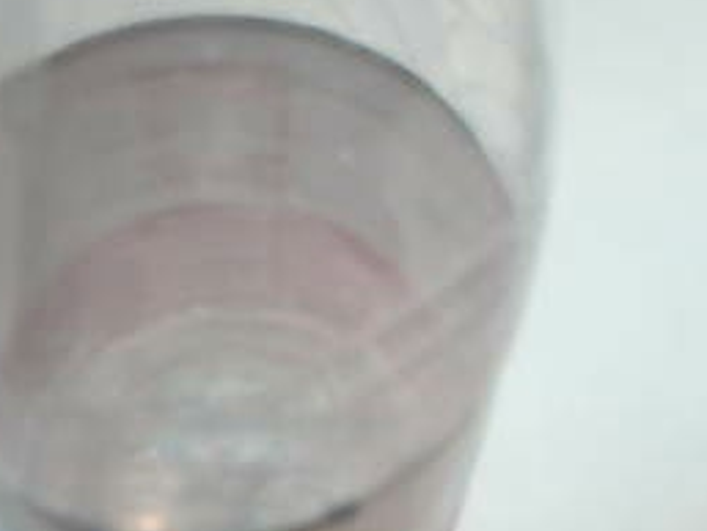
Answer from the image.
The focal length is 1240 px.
depth from camera for point (x=416, y=152)
Answer in inches. Number only.
11.9
what is distance of point (x=28, y=177) to the camera
Answer in inches. Number only.
11.5
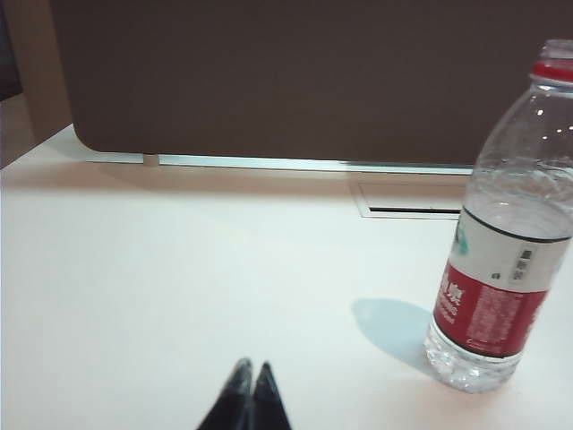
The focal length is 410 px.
depth from camera for point (x=293, y=364)
Answer in inches. Number only.
12.0
what is distance of point (x=209, y=386) to the camera
Answer in inches. Number only.
11.1
